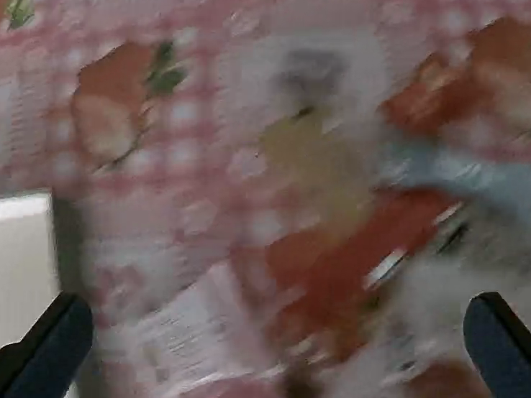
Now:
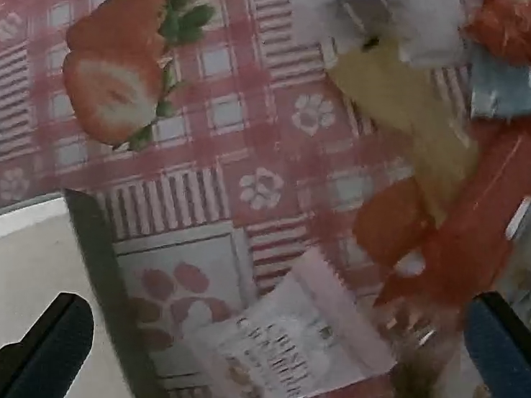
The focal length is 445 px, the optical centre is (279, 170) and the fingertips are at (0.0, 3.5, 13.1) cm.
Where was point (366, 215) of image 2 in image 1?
[276, 249]
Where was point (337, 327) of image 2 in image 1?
[231, 327]
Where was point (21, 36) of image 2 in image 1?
[43, 68]
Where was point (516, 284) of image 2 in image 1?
[390, 326]
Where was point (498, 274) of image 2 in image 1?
[374, 314]
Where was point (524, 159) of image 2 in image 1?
[407, 222]
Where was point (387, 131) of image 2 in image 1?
[301, 186]
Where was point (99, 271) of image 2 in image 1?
[65, 261]
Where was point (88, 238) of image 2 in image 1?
[62, 232]
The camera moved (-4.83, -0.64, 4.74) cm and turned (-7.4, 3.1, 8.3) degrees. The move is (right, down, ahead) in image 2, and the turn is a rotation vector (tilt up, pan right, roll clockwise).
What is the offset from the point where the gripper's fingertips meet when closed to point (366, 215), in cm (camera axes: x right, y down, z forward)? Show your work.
Match in image 1: (276, 249)
Lens distortion: small
Without the rotation = (276, 249) rotated by (7.4, -3.1, -8.3) degrees = (259, 192)
Disparity in x = 259 - 366 = -107 px
Pixels from centre = 259 - 279 = -20 px
Depth = (focal length × move right - pixels from centre × move ahead) / disparity = (445 × (-4.83) - (-20) × 4.74) / (-107) = (-2149.35 - (-94.8)) / (-107) = -2054.55 / (-107) = 19.2 cm
Right of the camera = (x - centre x) × depth / focal length = (366 - 279) × 19.2 / 445 = 3.8 cm
Down from the camera = (y - centre y) × depth / focal length = (215 - 170) × 19.2 / 445 = 1.9 cm
Offset = (right, down, depth) - fingertips = (3.8, 1.9, 19.2) - (0.0, 3.5, 13.1) = (3.8, -1.6, 6.1) cm
Between the fingers? no
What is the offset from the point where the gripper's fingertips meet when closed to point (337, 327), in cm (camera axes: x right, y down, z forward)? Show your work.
Match in image 1: (231, 327)
Lens distortion: small
Without the rotation = (231, 327) rotated by (7.4, -3.1, -8.3) degrees = (227, 272)
Disparity in x = 227 - 337 = -110 px
Pixels from centre = 227 - 279 = -52 px
Depth = (focal length × move right - pixels from centre × move ahead) / disparity = (445 × (-4.83) - (-52) × 4.74) / (-110) = (-2149.35 - (-246.48)) / (-110) = -1902.87 / (-110) = 17.3 cm
Right of the camera ≈ 2.4 cm
Down from the camera ≈ 6.4 cm
Offset = (right, down, depth) - fingertips = (2.4, 6.4, 17.3) - (0.0, 3.5, 13.1) = (2.4, 2.9, 4.2) cm
Between the fingers? no
